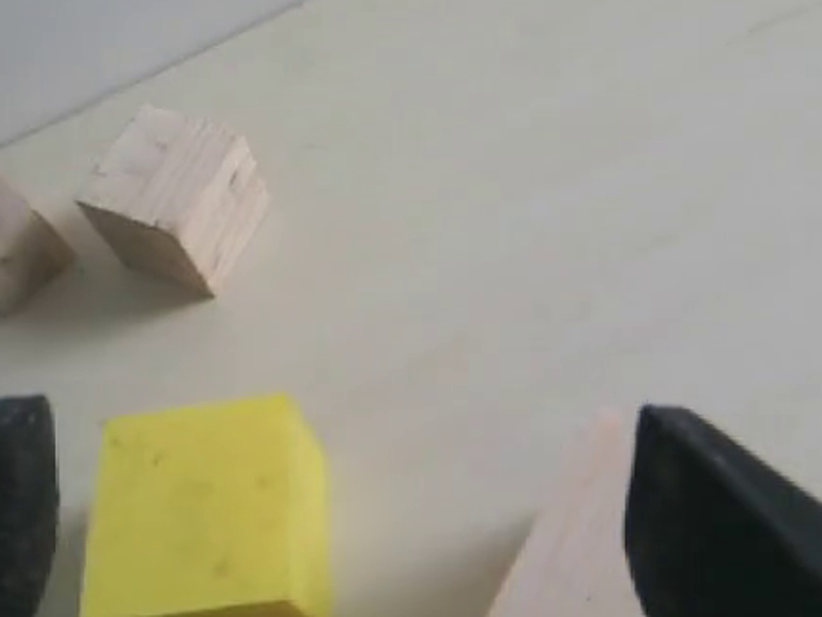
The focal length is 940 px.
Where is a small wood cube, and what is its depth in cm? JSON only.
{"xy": [174, 195], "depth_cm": 35.6}
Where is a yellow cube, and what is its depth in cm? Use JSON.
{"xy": [207, 537], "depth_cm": 26.8}
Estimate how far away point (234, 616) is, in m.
0.266
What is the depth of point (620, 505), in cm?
23.4
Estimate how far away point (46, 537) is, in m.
0.115
